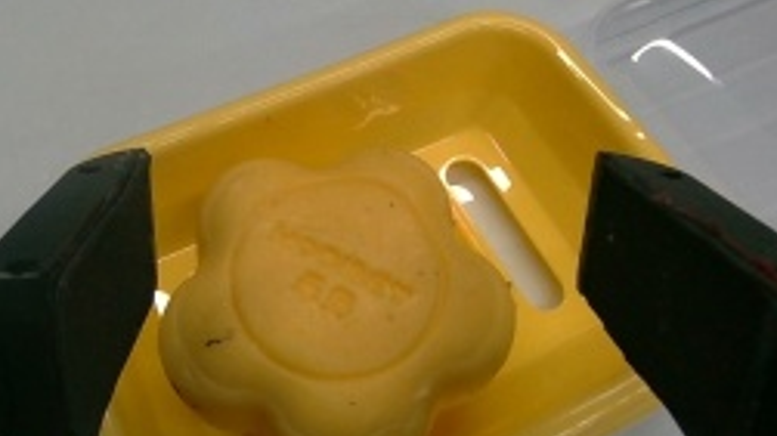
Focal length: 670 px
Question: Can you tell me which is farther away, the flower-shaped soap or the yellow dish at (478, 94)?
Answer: Looks like the yellow dish.

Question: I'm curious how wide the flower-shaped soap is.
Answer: Around 56mm, I'd say.

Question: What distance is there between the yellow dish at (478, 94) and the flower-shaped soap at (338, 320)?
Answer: Somewhere around 83mm.

